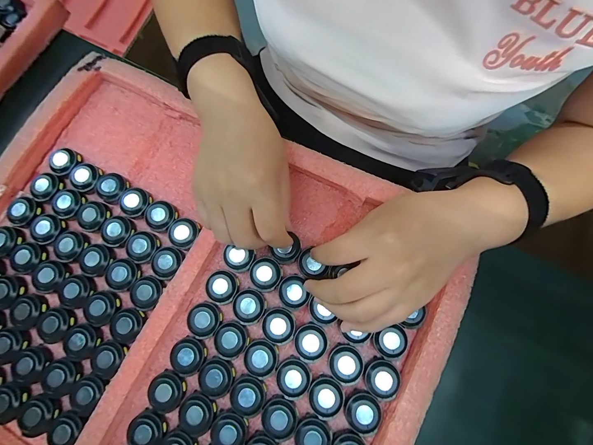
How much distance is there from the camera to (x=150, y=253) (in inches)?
10.39

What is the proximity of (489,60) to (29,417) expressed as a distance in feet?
1.466

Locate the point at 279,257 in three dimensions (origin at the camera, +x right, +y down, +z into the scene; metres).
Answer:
(-0.015, 0.032, 0.258)

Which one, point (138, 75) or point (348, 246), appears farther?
point (138, 75)

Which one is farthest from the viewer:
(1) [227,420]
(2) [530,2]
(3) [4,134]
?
(3) [4,134]

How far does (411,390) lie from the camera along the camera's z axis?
0.224 meters

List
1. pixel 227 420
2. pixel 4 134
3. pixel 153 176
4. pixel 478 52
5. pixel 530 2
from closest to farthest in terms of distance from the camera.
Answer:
pixel 530 2 < pixel 478 52 < pixel 227 420 < pixel 153 176 < pixel 4 134

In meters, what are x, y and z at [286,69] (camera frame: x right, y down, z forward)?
(-0.012, -0.177, 0.324)

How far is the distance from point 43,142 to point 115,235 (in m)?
0.137

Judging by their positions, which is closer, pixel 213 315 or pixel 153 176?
pixel 213 315

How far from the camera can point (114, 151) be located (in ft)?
0.988

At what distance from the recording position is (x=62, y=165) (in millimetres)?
288

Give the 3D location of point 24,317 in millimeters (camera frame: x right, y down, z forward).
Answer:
(-247, 86, 254)

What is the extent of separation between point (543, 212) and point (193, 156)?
1.046ft

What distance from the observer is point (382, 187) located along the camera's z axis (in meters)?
0.266

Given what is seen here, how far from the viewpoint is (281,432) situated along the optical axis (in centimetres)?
22.4

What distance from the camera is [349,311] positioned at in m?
0.205

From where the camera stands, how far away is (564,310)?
367 millimetres

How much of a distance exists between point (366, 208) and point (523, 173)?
4.95 inches

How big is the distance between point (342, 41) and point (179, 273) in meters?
0.234

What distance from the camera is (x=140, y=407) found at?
246 mm

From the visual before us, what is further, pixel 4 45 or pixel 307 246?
pixel 4 45
